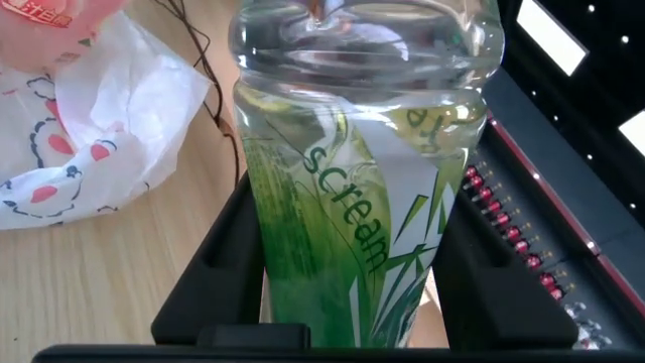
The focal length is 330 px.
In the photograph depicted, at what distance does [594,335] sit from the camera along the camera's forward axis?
66.65 inches

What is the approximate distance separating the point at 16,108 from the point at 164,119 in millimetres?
78

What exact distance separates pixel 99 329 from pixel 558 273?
223.2 cm

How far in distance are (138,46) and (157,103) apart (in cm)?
4.9

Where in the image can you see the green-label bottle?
(353,202)

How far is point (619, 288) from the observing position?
1.704 meters

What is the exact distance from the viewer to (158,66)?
0.752ft

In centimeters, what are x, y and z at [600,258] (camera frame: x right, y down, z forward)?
(150.0, 40.4, 175.2)

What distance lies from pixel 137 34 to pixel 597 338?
2310mm

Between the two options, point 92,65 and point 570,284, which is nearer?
point 92,65

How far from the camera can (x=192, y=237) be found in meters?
0.265

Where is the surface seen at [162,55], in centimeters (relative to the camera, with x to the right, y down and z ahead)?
(-11.4, -9.2, 23.4)

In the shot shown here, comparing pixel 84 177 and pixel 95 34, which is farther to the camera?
pixel 95 34

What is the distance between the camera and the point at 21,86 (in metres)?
0.198

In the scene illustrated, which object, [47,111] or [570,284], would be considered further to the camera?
[570,284]

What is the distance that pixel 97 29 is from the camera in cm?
22.6

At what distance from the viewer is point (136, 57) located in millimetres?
227

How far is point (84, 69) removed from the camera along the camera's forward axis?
217 mm
